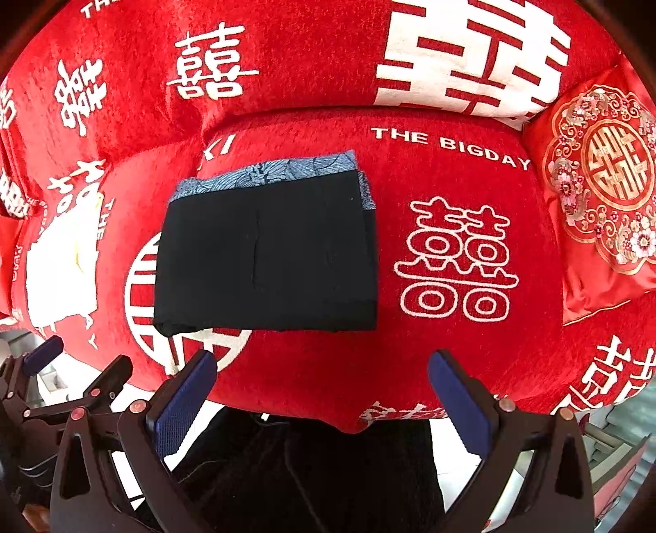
Give me the depth of the point at column 277, row 372.
A: 21 centimeters
B: 32 centimeters
B
what depth is the point at column 345, row 172 at
A: 73 centimeters
B: 25 centimeters
C: 15 centimeters
D: 43 centimeters
B
Of the two, the point at column 250, row 242 and the point at column 328, row 124, which one is farther back?
A: the point at column 328, row 124
B: the point at column 250, row 242
A
Would the point at column 208, row 310 be farther from the viewpoint than the point at column 261, row 160?
A: Yes
B: No
B
Quick check: how far is the point at column 277, row 372 from the point at column 328, row 124?
A: 40 centimeters
B: 25 centimeters
A
what depth is the point at column 251, row 110 at
A: 17 centimeters
B: 8 centimeters
C: 36 centimeters
D: 4 centimeters
C
